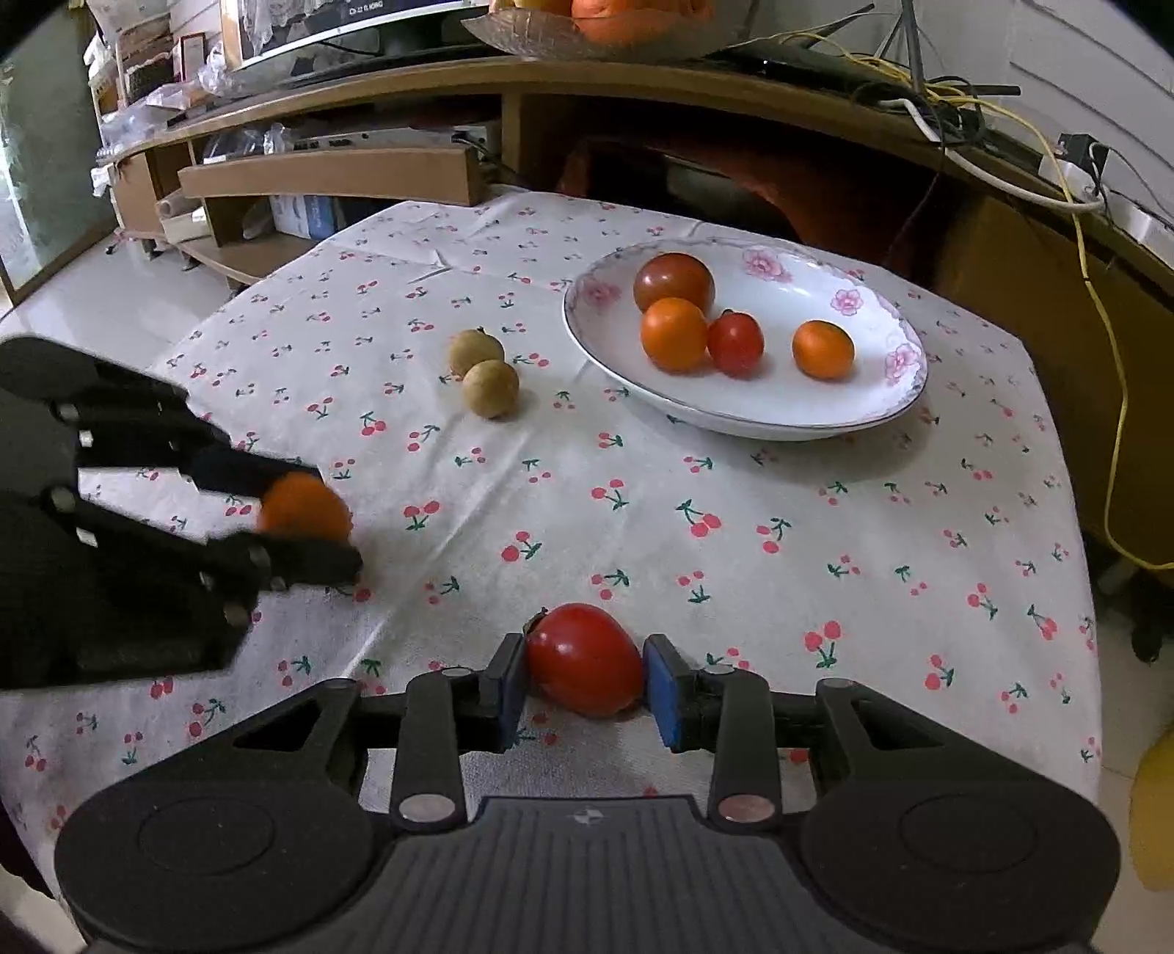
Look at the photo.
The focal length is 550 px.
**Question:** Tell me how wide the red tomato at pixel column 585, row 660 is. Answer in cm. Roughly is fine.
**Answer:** 3 centimeters

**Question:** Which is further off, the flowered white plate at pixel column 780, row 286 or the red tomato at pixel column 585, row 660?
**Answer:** the flowered white plate

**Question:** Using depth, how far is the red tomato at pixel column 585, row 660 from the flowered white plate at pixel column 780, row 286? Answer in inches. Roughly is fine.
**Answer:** 11 inches

